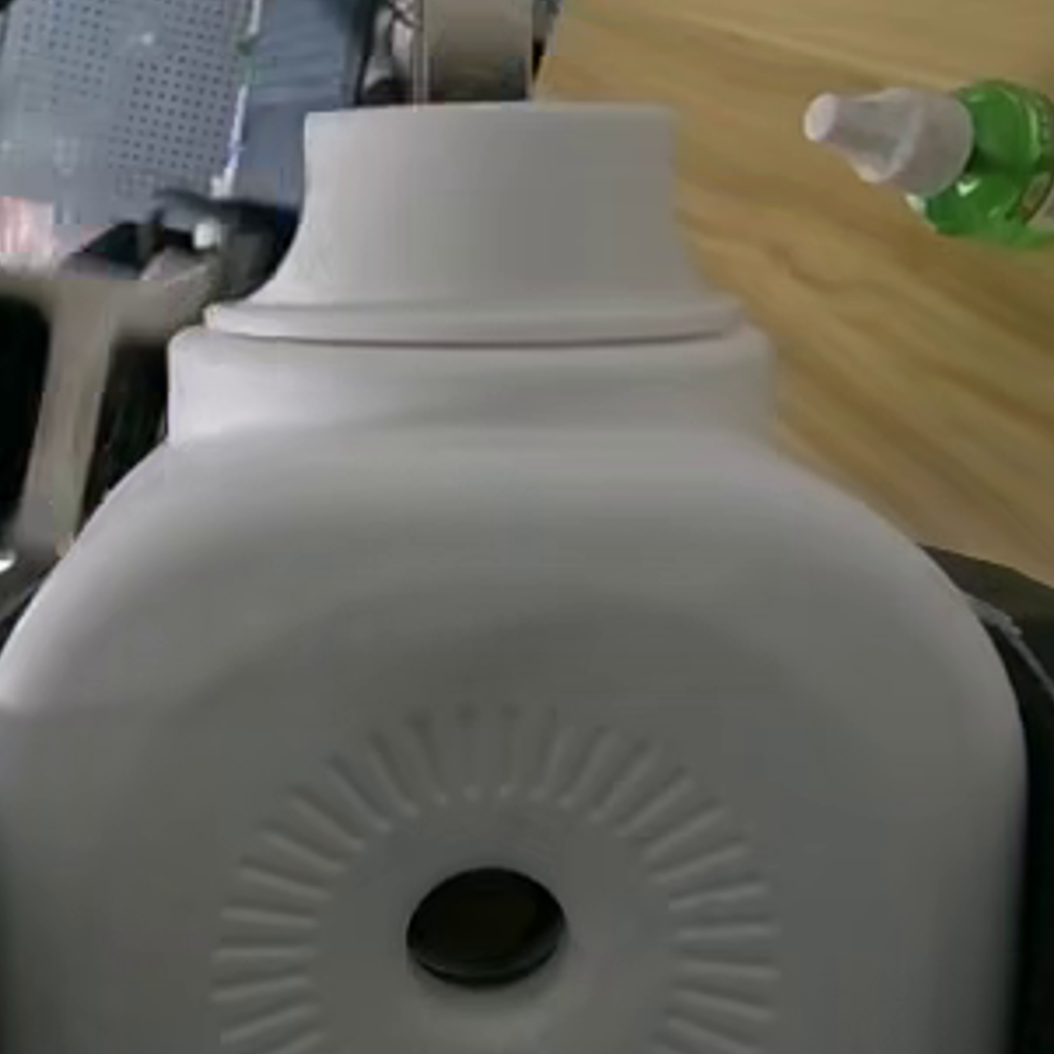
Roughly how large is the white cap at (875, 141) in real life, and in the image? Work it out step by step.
Actual size ≈ 4.1 cm
Edges: (814, 141), (971, 141)
Size in pixels = 971 − 814 = 157 px
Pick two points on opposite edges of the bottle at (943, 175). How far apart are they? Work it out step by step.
Actual size ≈ 3.8 cm
Edges: (933, 227), (962, 90)
Size in pixels = √((962 − 933)² + (227 − 90)²) = 140 px
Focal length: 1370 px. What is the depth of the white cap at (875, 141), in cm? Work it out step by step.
Distance from the camera = focal length × actual size ÷ size in pixels = 1370 × 4.1 ÷ 157 = 35.8 cm
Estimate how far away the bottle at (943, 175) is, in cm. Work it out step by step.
Distance from the camera = focal length × actual size ÷ size in pixels = 1370 × 3.8 ÷ 140 = 37.2 cm
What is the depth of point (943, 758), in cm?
7.0
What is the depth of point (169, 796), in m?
0.069
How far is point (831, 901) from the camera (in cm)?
7.0
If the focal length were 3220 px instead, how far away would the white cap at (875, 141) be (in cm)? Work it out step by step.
Distance from the camera = focal length × actual size ÷ size in pixels = 3220 × 4.1 ÷ 157 = 84.1 cm
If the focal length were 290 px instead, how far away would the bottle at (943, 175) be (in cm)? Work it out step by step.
Distance from the camera = focal length × actual size ÷ size in pixels = 290 × 3.8 ÷ 140 = 7.9 cm
